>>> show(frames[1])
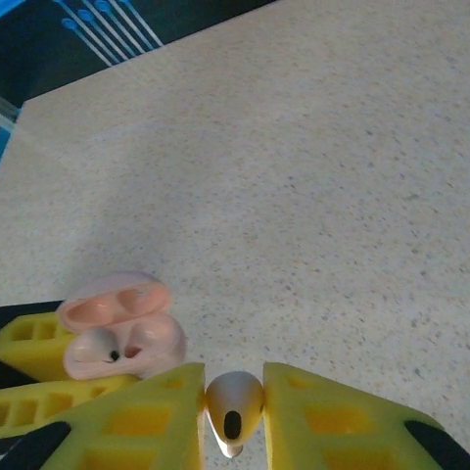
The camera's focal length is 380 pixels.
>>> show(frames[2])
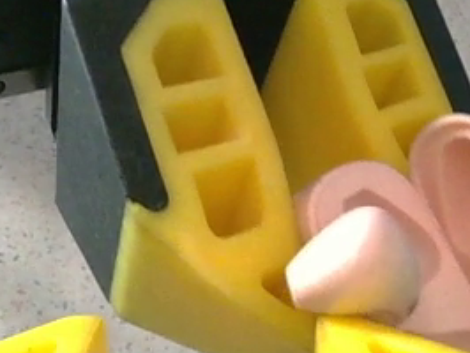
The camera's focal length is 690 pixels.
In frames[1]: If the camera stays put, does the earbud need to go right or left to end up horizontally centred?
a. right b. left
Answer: a
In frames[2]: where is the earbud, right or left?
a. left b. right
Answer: b
